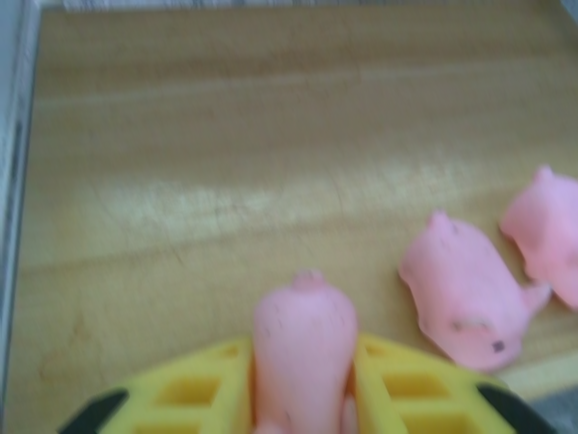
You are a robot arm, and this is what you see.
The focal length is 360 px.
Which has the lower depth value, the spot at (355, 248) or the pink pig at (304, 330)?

In this photo, of the spot at (355, 248) and the pink pig at (304, 330), the one closer to the camera is the pink pig at (304, 330).

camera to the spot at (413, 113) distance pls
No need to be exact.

The z-distance from the camera to the spot at (413, 113) is 16 cm.

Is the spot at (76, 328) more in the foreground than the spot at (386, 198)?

Yes

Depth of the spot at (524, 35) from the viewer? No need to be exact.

The spot at (524, 35) lies at roughly 20 cm from the camera.

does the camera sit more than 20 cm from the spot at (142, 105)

No

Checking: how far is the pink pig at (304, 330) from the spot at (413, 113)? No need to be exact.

The distance of the pink pig at (304, 330) from the spot at (413, 113) is about 12 cm.

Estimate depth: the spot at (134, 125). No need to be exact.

The distance between the lens and the spot at (134, 125) is 14 cm.

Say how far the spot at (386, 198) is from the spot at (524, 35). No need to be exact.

The Euclidean distance from the spot at (386, 198) to the spot at (524, 35) measures 15 cm.

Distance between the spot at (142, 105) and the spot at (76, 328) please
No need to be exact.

A string stretched from the spot at (142, 105) to the spot at (76, 328) would measure 9 cm.

